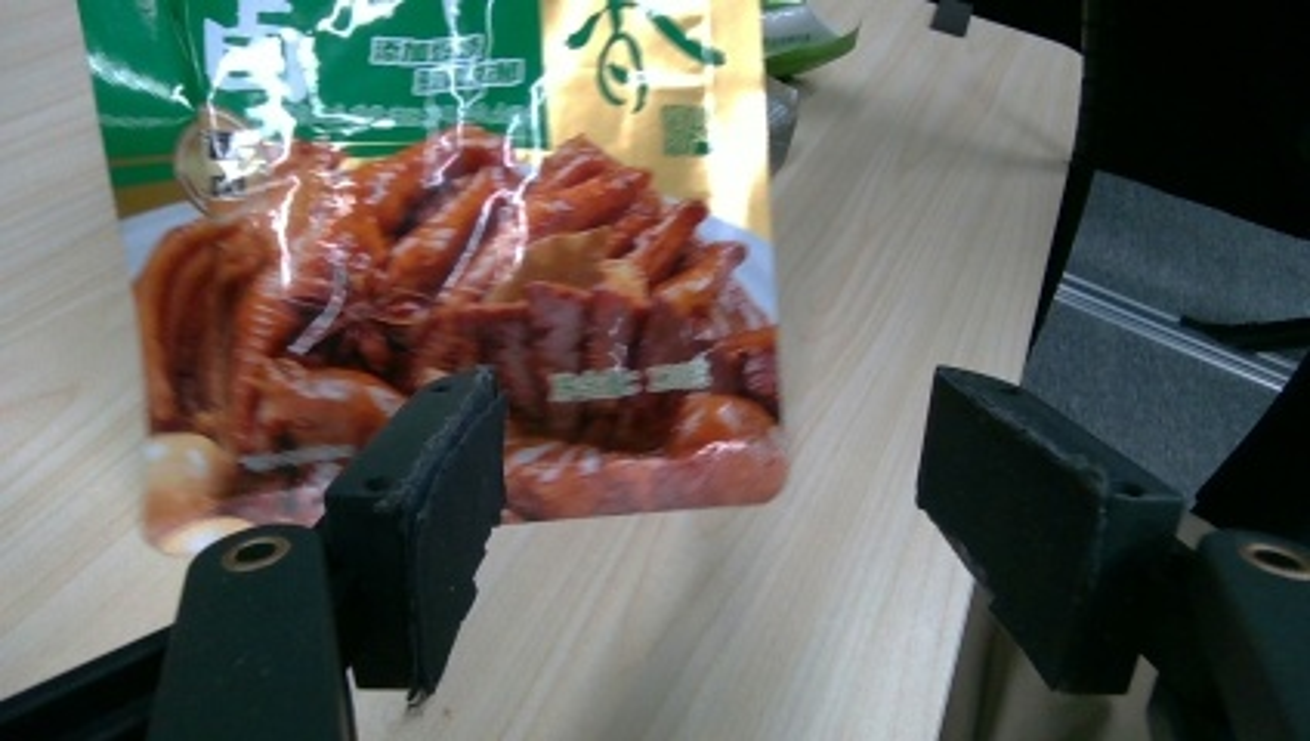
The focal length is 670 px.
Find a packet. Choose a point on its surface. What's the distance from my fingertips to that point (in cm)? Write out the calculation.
Where the fingertips would meet: at (712, 415), depth: about 11.4 cm
Packet: at (443, 186), depth: about 16.4 cm
Ahead = object depth - fingertip depth = 16.4 - 11.4 = 5.0 cm
Right of the fingertips: about -6.2 cm
Down from the fingertips: about -5.3 cm
Straight-line distance = sqrt(ahead^2 + right^2 + down^2) = sqrt(5.0^2 + (-6.2)^2 + (-5.3)^2) = 9.6 cm
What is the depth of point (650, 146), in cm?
17.4
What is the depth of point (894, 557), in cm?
17.8
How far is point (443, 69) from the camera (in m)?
0.164
